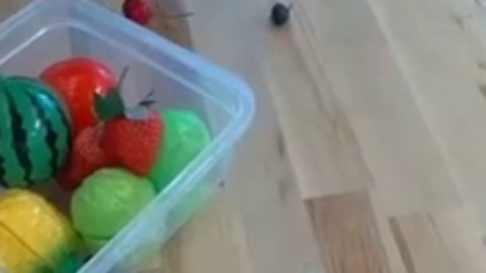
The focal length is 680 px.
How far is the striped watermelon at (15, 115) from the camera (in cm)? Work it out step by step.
Actual span: about 6.2 cm
Edge pixels: (15, 76), (15, 187)
Apparent span = 187 - 76 = 111 px
Depth = focal length * actual span / apparent span = 680 * 6.2 / 111 = 38.0 cm
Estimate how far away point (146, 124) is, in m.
0.375
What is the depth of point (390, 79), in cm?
46.1
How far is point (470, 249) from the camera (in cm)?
37.8
